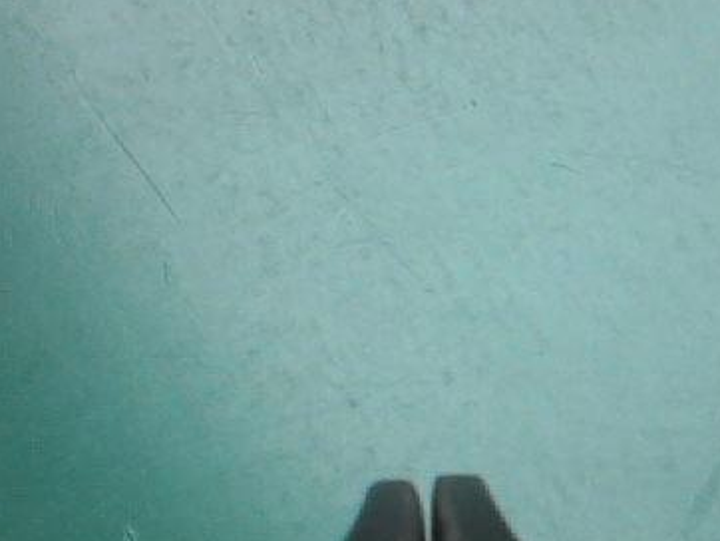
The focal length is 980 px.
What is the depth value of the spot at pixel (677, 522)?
roughly 24.4cm
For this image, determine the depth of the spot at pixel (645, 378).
roughly 25.7cm
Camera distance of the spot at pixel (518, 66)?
roughly 28.9cm
